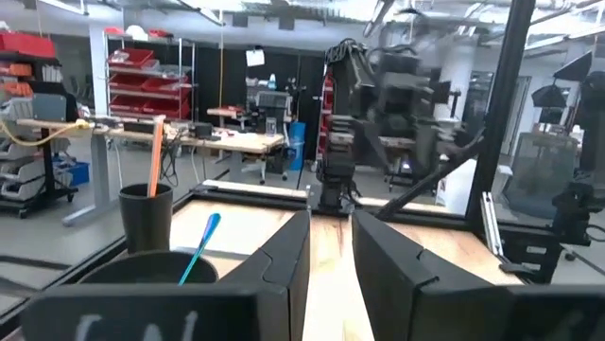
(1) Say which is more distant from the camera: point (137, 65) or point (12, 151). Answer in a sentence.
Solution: Point (137, 65) is farther.
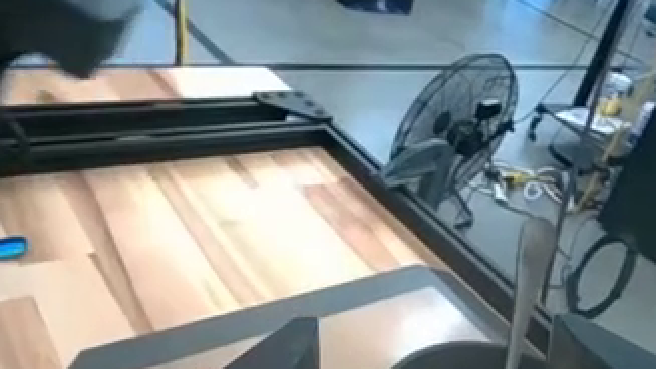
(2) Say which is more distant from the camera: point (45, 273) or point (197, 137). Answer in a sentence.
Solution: Point (197, 137) is farther.
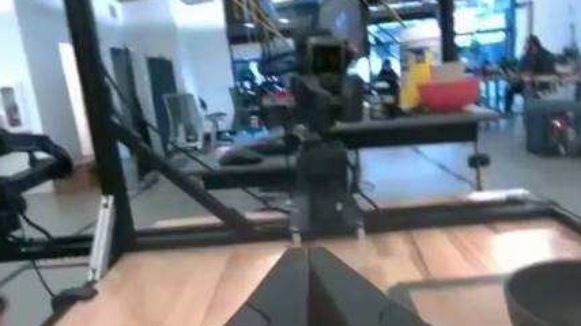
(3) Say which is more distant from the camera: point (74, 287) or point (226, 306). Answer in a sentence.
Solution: Point (74, 287) is farther.
